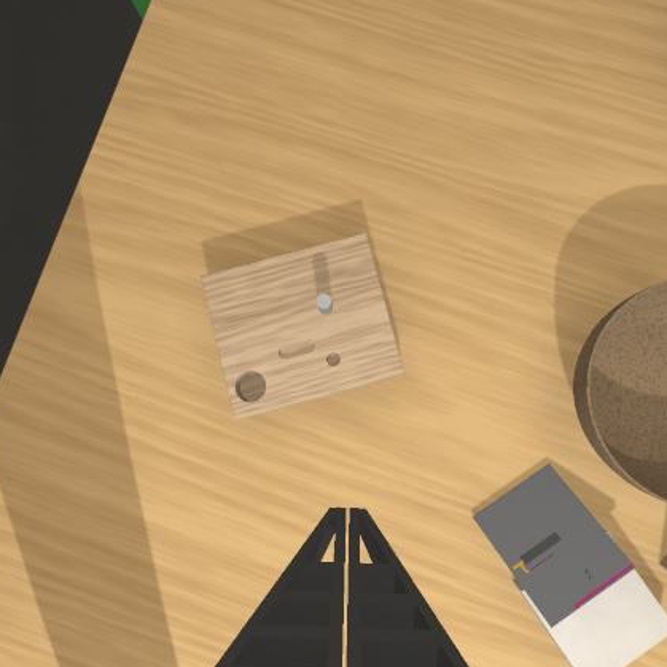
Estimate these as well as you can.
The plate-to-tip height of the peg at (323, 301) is 2.7 centimetres.
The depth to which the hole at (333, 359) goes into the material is 0.6 centimetres.
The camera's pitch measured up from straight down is 7 deg.
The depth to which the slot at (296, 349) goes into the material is 0.4 centimetres.
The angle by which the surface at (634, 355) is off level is 0 deg.
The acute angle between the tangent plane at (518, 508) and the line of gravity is 68 deg.
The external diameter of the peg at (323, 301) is 1.0 centimetres.
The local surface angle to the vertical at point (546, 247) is 90 deg.
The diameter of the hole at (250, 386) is 2.3 centimetres.
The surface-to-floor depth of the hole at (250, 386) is 1.7 centimetres.
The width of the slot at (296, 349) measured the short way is 0.9 centimetres.
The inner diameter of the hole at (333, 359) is 1.0 centimetres.
